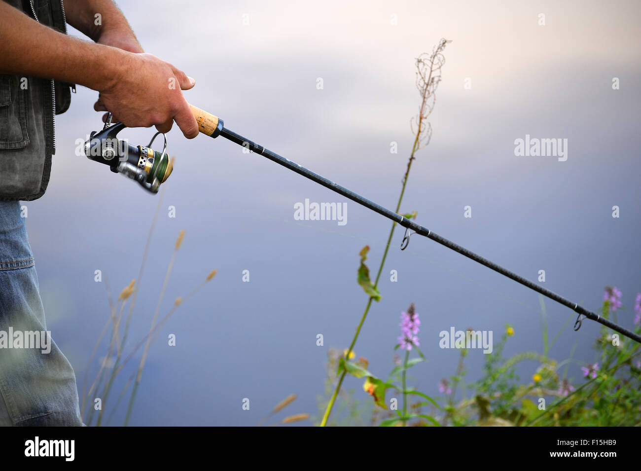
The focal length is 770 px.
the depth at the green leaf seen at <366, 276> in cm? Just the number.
101.8
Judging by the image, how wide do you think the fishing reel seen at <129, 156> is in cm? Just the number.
6.2
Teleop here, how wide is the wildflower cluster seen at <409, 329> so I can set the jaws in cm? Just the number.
2.6
